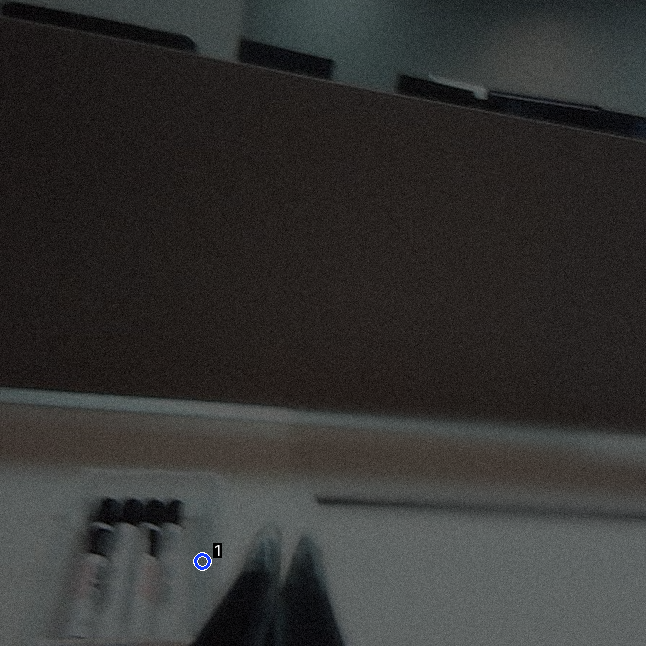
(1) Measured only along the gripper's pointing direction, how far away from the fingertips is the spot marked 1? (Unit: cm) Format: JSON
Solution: {"result_cm": 24.0}
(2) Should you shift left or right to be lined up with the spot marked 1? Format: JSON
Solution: {"result": "left"}
